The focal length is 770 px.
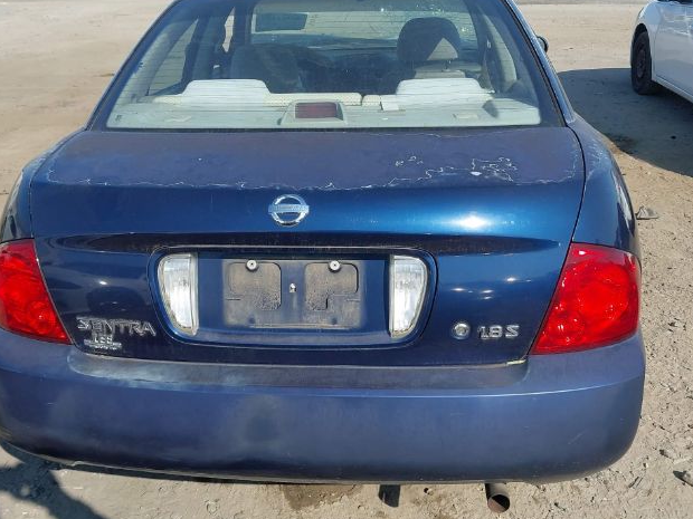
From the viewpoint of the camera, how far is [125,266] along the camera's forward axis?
6.20 ft

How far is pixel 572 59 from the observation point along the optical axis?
11.3 metres

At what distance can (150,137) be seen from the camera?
229cm

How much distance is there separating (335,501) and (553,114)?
1.44 metres

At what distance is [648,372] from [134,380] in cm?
228

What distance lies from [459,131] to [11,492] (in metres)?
1.90

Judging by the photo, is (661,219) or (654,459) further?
(661,219)

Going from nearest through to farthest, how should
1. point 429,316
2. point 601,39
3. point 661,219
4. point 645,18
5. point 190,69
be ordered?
point 429,316 < point 190,69 < point 661,219 < point 645,18 < point 601,39

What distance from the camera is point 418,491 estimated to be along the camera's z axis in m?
2.61

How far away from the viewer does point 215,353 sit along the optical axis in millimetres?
1955

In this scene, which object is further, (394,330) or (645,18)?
(645,18)

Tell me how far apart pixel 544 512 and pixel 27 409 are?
163cm

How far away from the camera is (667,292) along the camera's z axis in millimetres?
4030

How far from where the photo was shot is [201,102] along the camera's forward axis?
2628mm

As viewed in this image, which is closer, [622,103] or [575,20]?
[622,103]

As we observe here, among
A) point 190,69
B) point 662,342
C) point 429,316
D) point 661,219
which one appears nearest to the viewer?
point 429,316

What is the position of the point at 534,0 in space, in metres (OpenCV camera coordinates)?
(5.41, -7.46, 22.10)

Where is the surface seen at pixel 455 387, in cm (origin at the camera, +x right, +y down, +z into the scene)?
(26, 31, 188)

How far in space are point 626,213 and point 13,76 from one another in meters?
11.4

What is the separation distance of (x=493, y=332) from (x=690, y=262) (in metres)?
2.97

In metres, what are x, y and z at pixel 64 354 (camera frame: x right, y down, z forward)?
(-0.73, 0.25, 1.99)

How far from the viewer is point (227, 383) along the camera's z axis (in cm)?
192

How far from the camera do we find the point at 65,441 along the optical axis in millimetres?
1989
